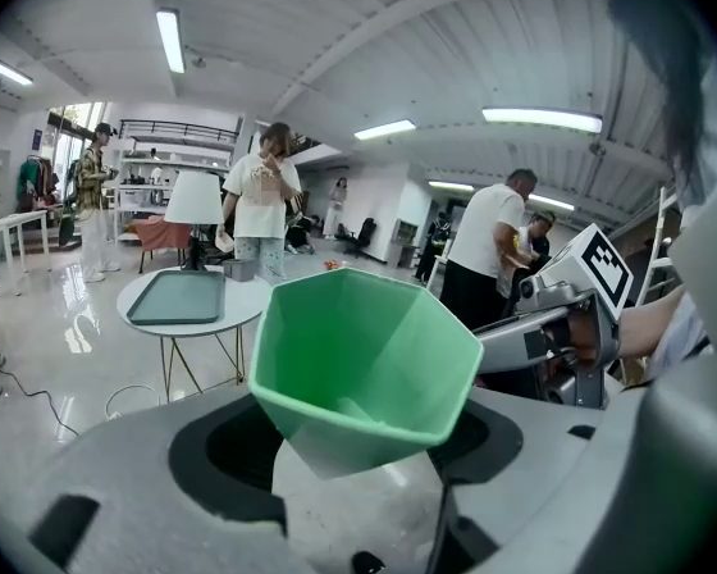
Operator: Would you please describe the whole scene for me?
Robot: A wide-angle view shows a large indoor space with a glossy floor, ceiling lights and several people standing around. A green faceted container is close to the camera, with grey gripper parts around it. Behind it, a round table holds a lamp and a tray, and a device with a black-and-white marker is on the right.
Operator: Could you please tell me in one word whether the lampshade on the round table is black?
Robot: White
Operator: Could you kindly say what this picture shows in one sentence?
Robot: The picture shows a green, angular, open-topped container held close to the camera in a bright workspace with people and furniture in the background.
Operator: how far away is pixel 257,244 from the camera in this shot
I need it in feet. Return JSON.
Robot: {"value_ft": 4}
